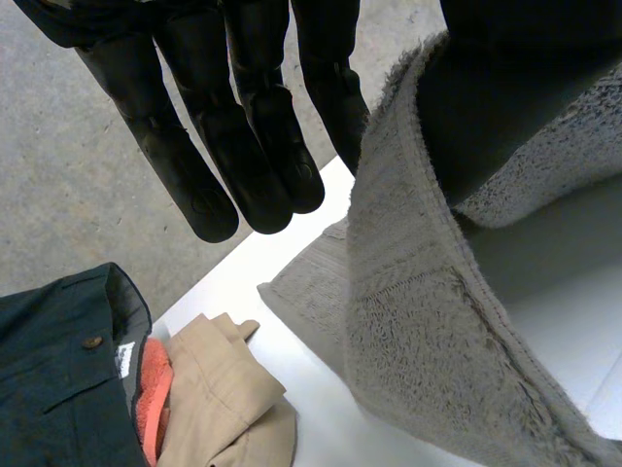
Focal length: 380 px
Q1. Depth reading at the surface at (76, 126)?
A1. Roughly 51.4 centimetres

Q2. Depth reading at the surface at (113, 144)?
A2. Roughly 53.8 centimetres

Q3. Depth reading at the surface at (51, 233)?
A3. Roughly 51.9 centimetres

Q4. Depth reading at the surface at (278, 413)?
A4. Roughly 25.5 centimetres

